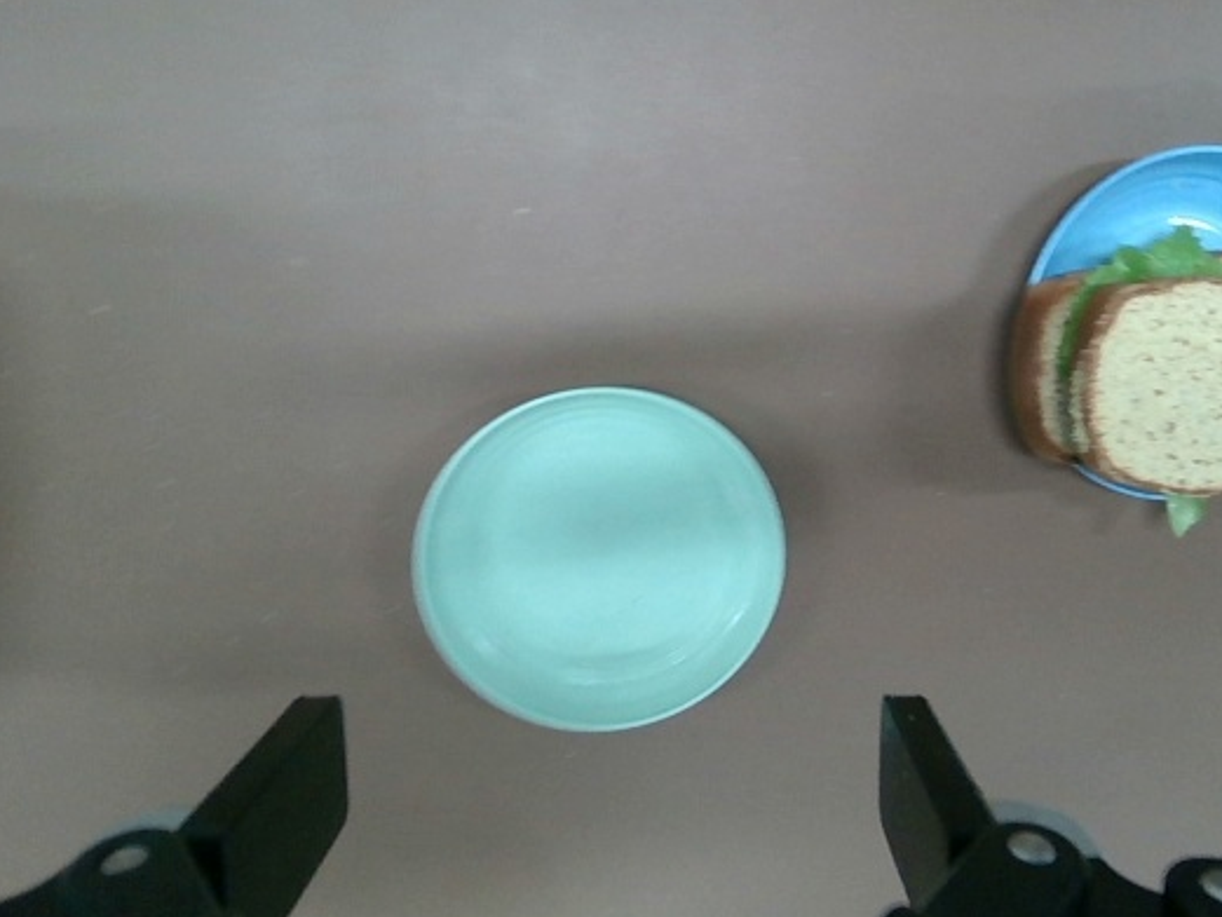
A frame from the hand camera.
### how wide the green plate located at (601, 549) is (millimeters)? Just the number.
203

